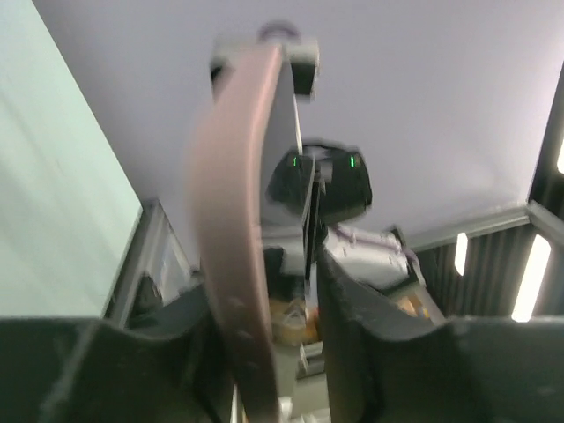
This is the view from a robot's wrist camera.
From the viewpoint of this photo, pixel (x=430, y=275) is 450.3 cm away.
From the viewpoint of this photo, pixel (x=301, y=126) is 71.3 cm away.
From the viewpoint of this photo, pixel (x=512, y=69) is 71.9 cm away.
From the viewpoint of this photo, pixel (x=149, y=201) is 74.7 cm away.
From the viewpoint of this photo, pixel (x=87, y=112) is 54.5 cm away.
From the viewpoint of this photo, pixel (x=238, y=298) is 8.0 cm away.
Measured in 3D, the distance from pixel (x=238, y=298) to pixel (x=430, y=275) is 488.4 cm.
